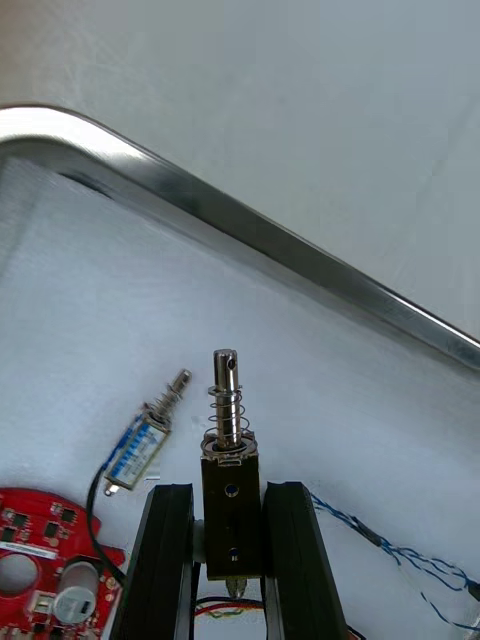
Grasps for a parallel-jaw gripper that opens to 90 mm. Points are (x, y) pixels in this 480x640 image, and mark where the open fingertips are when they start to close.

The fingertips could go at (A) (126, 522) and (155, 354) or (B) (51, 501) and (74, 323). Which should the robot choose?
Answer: A

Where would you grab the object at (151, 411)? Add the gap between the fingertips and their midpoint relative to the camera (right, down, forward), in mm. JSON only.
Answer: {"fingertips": [[103, 415], [174, 459]], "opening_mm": 37, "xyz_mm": [-39, 55, 167]}

